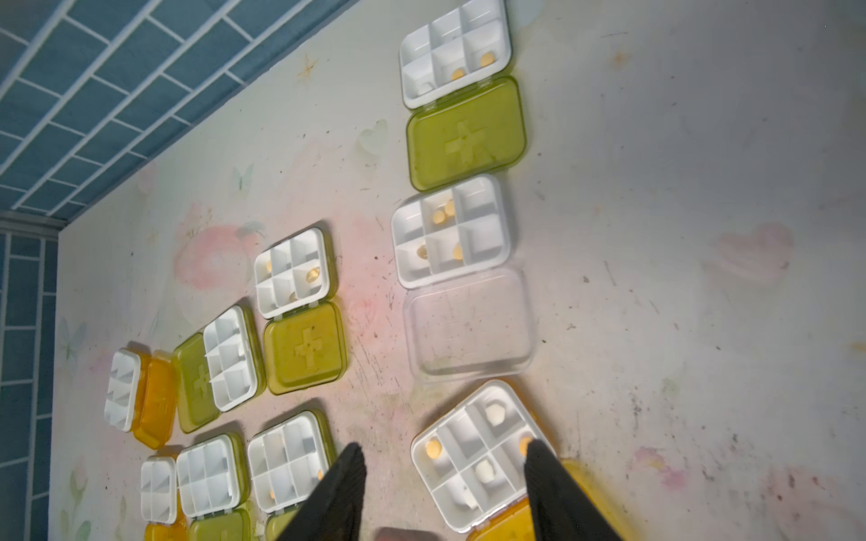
Looking down the gripper's axis, how far ahead of the tips is the green lid at column 464, row 136, in centimeters? No need to be exact.
=> Looking down the gripper's axis, the fingertips are behind the green lid at column 464, row 136 by 22 cm.
lateral offset of the green lid at column 464, row 136 from the gripper fingers, in centimeters? No need to be exact.
=> Compared with the fingertips, the green lid at column 464, row 136 sits off to the side by 2 cm right.
In the tool frame, what's the up-or-down component of the offset to the green lid at column 464, row 136 from the tool axis, in centimeters? No need to be exact.
=> Relative to where the jaws point in the wrist view, the green lid at column 464, row 136 is 7 cm up.
